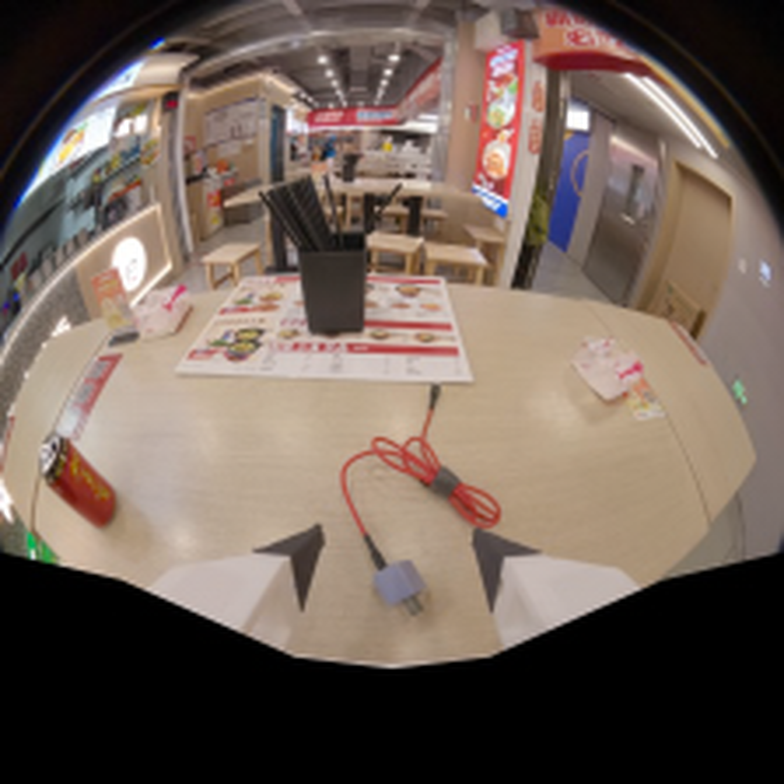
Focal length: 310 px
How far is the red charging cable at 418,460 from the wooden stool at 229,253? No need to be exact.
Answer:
roughly 185 centimetres
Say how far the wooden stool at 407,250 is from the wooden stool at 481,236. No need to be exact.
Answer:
roughly 60 centimetres
